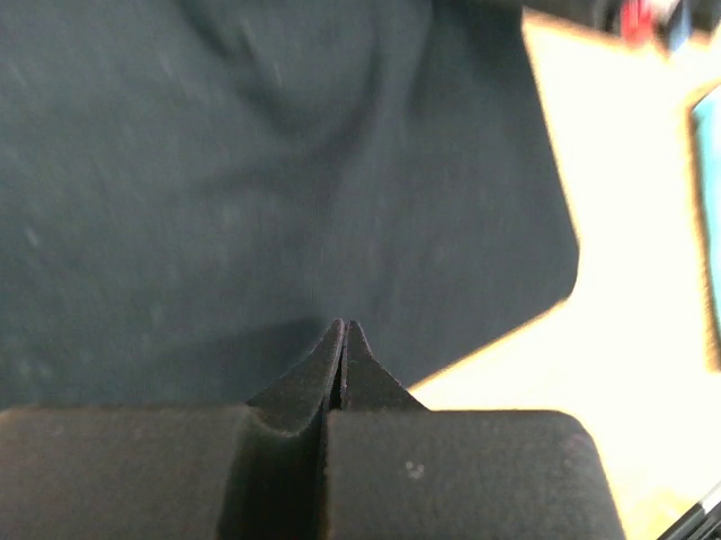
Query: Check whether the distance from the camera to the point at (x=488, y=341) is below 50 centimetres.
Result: yes
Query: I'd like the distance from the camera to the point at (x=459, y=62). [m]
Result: 0.196 metres
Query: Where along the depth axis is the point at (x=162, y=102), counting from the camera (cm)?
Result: 15.2 centimetres
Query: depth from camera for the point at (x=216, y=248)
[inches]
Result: 6.6 inches
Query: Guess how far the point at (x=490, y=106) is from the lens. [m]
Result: 0.207 metres
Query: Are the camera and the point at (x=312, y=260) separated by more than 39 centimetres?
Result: no
